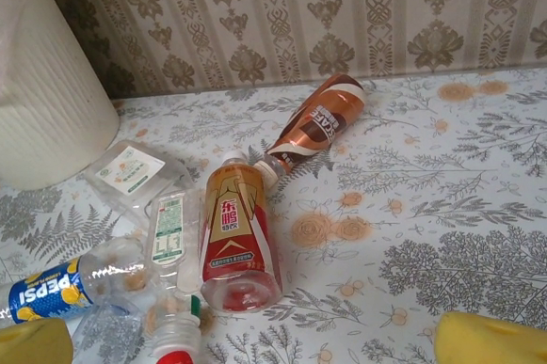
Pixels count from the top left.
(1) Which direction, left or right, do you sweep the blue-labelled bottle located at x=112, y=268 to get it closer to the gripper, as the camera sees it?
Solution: Right
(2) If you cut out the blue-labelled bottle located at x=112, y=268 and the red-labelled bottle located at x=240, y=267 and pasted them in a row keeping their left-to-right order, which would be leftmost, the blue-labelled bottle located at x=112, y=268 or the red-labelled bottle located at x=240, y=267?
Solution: The blue-labelled bottle
